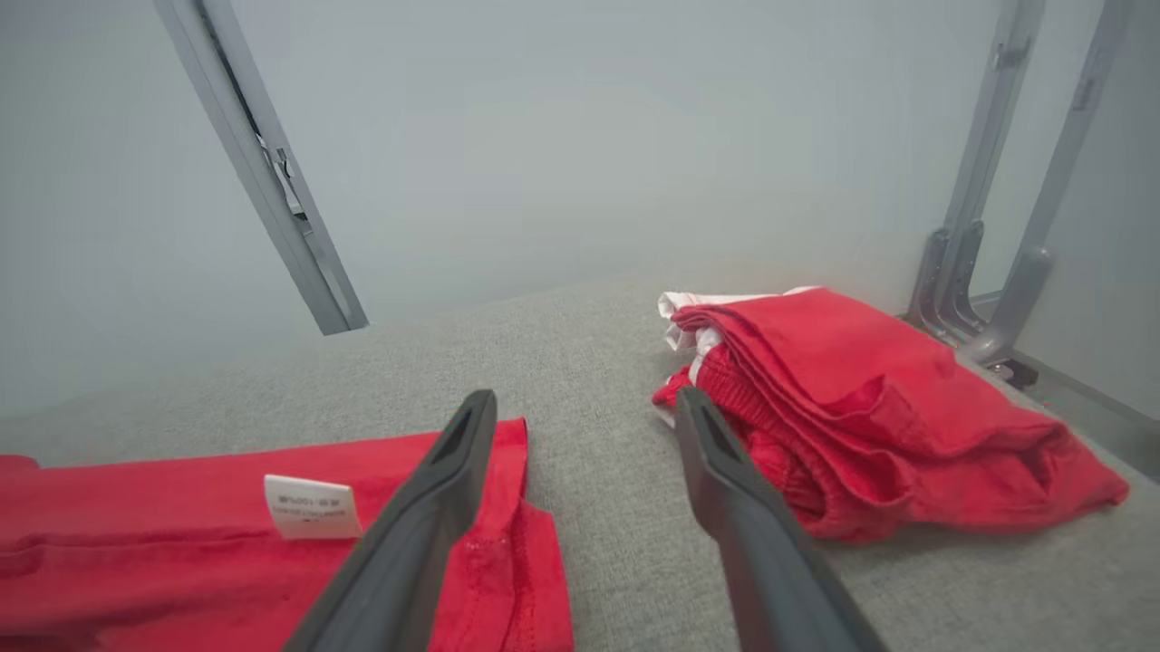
* **gripper opening for the small white care label:** 2.5 centimetres
* **distance camera to the red cloth at (888,440):** 14.7 centimetres
